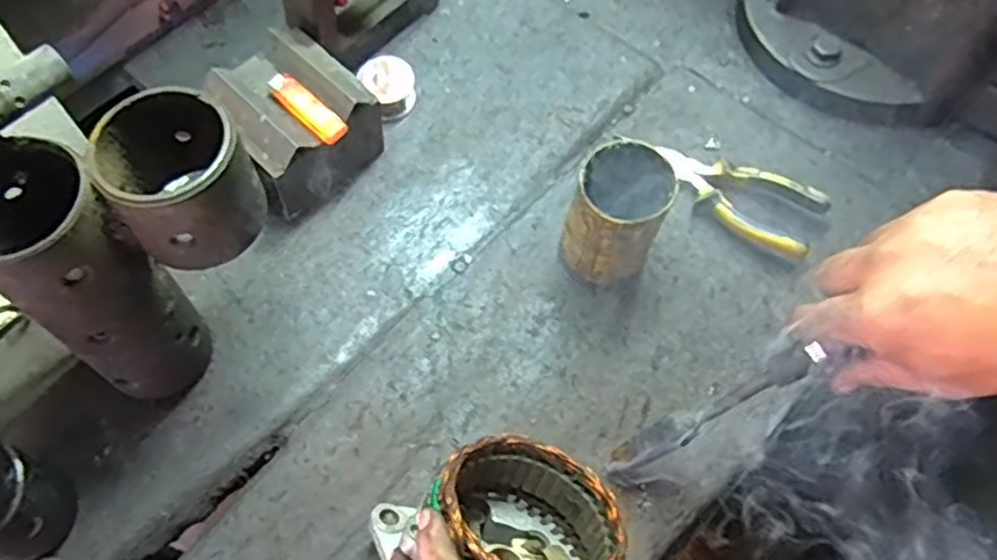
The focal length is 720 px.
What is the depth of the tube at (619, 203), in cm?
59.6
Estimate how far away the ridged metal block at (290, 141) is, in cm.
65.8
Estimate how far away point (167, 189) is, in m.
0.421
